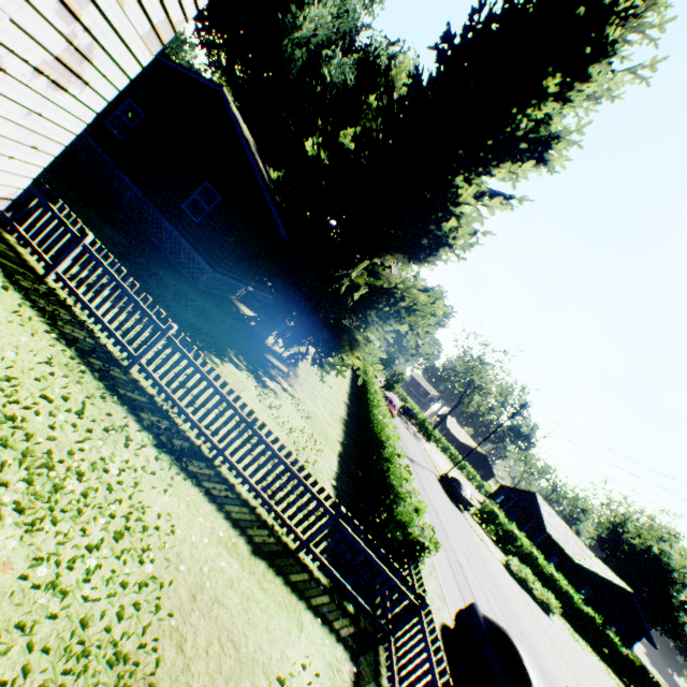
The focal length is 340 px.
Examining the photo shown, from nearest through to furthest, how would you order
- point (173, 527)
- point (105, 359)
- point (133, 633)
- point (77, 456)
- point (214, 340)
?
point (133, 633)
point (77, 456)
point (173, 527)
point (105, 359)
point (214, 340)

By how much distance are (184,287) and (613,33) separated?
68.4 ft

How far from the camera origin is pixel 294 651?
5.11 m

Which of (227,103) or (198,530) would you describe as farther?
(227,103)

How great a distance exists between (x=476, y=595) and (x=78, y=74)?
19.8 metres

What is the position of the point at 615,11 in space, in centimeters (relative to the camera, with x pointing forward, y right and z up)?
(1405, 1113, 1359)

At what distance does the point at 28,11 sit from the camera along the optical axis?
326 centimetres

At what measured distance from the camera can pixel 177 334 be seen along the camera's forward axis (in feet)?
22.8

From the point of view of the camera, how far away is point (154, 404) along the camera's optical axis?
6707mm

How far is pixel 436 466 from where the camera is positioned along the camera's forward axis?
40.2 meters

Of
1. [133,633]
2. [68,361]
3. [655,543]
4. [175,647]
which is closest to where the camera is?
[133,633]

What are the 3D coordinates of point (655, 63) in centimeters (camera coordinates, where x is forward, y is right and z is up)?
(1523, 1383, 1240)

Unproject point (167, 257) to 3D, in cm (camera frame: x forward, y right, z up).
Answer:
(1525, -779, 384)

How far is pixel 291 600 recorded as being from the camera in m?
5.82

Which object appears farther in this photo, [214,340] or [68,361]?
[214,340]

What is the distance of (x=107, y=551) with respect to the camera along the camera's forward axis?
404 cm

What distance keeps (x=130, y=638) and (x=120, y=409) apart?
3.44 m

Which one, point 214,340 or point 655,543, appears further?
point 655,543

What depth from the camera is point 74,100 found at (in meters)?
4.57

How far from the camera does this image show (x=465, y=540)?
21750 mm

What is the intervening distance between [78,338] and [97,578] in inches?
169

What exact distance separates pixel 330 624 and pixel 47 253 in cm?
900

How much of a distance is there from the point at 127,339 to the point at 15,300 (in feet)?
6.67
